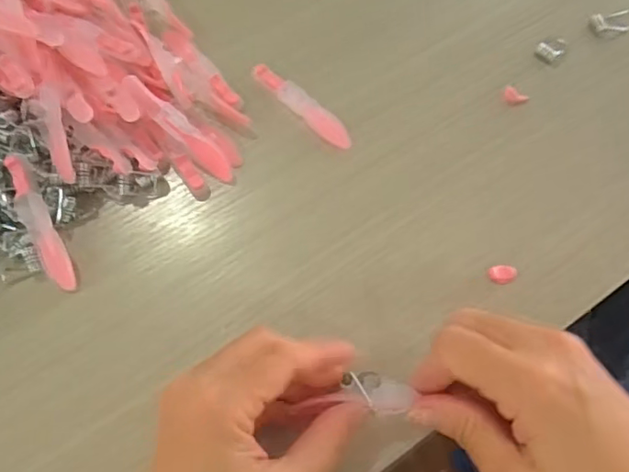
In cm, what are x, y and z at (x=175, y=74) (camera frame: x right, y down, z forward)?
(-8.3, -9.7, 34.4)

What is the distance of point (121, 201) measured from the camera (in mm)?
326

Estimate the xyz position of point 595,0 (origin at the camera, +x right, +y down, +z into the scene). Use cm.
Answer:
(18.9, -15.9, 38.6)

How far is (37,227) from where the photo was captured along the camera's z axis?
0.30m

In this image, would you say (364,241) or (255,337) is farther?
(364,241)

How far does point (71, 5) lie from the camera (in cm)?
35.1

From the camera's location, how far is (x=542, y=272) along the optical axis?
314 millimetres

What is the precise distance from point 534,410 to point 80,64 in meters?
0.29

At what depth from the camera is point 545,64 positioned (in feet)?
1.21

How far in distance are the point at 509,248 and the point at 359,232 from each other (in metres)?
0.08

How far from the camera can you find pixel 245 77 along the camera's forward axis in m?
0.36

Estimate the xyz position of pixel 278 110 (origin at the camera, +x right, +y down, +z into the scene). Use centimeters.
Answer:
(-2.2, -7.7, 35.1)

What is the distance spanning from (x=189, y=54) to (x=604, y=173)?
0.868ft

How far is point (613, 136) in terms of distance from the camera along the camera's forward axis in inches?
13.94

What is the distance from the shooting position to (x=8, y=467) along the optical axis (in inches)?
11.01

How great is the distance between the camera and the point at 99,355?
297 millimetres

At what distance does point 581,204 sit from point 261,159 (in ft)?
0.62

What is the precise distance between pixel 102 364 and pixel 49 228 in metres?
0.08

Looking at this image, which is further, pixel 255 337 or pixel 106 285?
pixel 106 285

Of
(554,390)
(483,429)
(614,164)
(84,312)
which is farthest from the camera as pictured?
(614,164)

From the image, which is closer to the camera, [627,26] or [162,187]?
[162,187]

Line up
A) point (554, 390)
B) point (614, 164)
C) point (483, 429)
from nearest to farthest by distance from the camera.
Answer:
point (554, 390) < point (483, 429) < point (614, 164)

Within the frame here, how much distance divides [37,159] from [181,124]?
0.274ft
